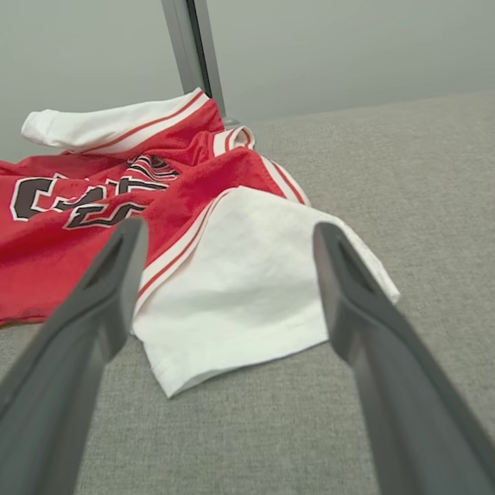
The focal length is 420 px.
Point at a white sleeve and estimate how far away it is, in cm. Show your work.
Position in the image: (108, 130)
Opposite edges: (26, 138), (189, 116)
Size in pixels = √((189 - 26)² + (138 - 116)²) = 164 px
Real size ≈ 13.6 cm
Distance from the camera = focal length × real size / size in pixels = 420 × 13.6 / 164 = 34.8 cm
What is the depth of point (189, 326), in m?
0.214
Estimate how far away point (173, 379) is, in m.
0.200
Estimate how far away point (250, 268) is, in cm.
21.6
